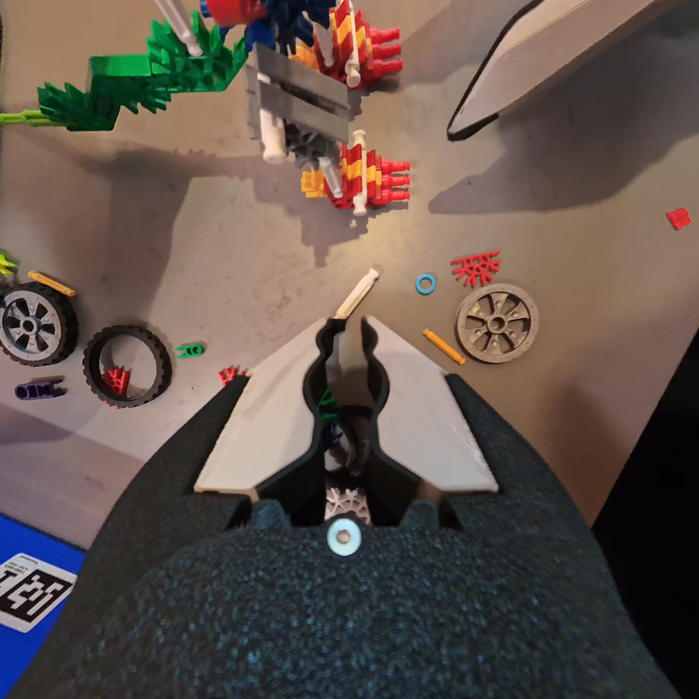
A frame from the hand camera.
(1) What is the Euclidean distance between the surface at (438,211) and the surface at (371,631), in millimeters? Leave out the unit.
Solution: 154
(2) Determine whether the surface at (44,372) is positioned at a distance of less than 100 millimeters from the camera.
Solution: no
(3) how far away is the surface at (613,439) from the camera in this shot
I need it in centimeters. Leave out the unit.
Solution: 15
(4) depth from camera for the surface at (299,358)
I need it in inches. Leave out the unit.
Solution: 4
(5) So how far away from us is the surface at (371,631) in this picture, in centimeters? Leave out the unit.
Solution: 4
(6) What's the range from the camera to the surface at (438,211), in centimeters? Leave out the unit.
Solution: 14
